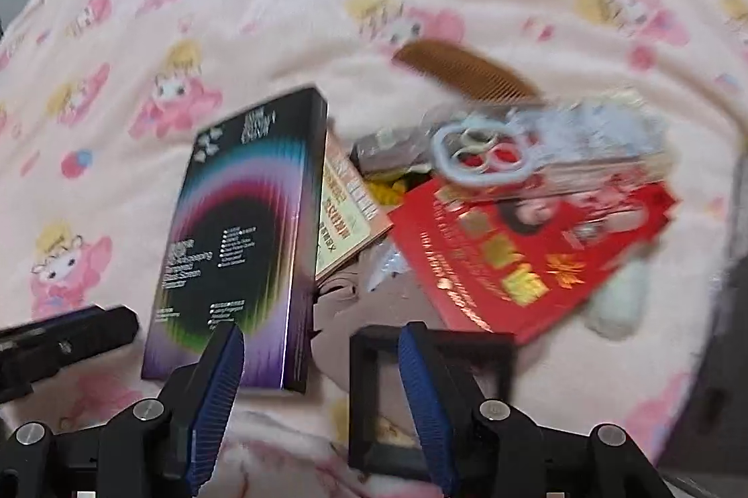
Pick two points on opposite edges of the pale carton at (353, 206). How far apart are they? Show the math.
Actual span: about 3.1 cm
Edges: (320, 204), (380, 208)
Span in pixels = sqrt((380 - 320)^2 + (208 - 204)^2) = 60 px
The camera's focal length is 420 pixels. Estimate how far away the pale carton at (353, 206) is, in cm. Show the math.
Distance = focal length * actual span / span in pixels = 420 * 3.1 / 60 = 21.7 cm
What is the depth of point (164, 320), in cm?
21.5
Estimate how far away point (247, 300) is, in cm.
19.4
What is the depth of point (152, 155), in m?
0.30
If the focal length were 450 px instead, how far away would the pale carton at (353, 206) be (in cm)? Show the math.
Distance = focal length * actual span / span in pixels = 450 * 3.1 / 60 = 23.2 cm
